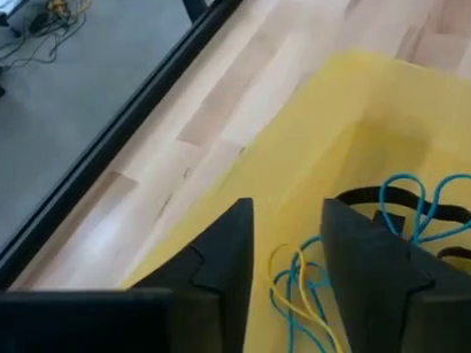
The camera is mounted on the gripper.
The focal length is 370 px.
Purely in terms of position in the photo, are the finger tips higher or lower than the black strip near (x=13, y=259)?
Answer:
higher
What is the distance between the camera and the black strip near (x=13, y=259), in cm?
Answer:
32.0 centimeters
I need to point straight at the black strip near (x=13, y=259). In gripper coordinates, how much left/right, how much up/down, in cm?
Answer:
left by 22.0 centimeters and down by 14.3 centimeters
